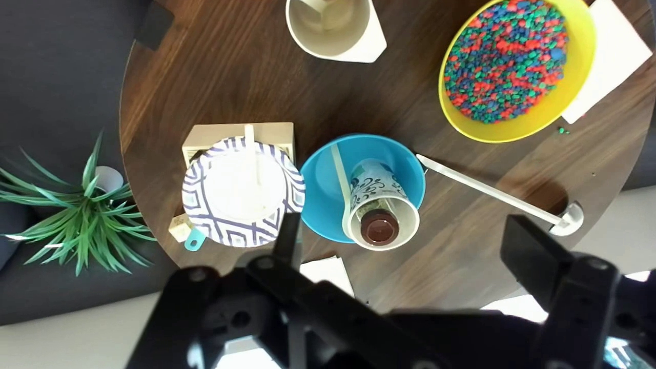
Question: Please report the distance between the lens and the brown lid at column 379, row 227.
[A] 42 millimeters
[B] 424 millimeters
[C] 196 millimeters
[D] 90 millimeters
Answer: B

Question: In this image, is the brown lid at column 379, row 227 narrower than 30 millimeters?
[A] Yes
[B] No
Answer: B

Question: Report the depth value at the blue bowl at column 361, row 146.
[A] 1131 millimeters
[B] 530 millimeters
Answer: B

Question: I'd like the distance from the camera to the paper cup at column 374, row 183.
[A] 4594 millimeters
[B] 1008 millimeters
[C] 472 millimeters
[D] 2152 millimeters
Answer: C

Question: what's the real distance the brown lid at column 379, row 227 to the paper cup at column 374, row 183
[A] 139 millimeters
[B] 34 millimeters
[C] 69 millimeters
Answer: C

